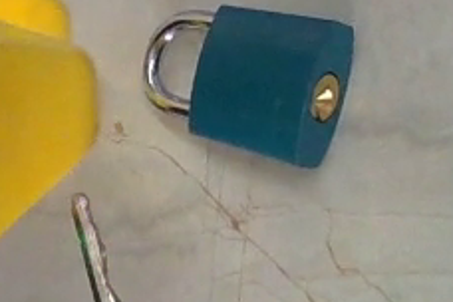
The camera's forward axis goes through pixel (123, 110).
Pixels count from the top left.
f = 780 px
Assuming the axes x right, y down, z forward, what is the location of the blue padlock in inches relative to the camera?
[1.0, -0.1, 5.1]
